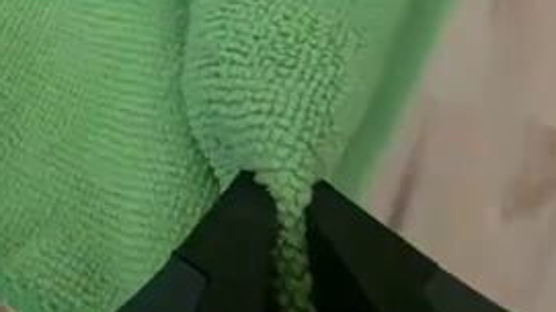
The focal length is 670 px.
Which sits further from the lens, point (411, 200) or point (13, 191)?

Point (411, 200)

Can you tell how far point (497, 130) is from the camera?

Roughly 7.8 in

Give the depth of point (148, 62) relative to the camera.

Roughly 5.1 in

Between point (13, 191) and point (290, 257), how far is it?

Roughly 2.5 in

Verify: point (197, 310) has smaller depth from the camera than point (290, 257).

Yes

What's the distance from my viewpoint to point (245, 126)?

Roughly 4.2 in

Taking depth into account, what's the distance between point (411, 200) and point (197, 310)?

Roughly 5.3 in

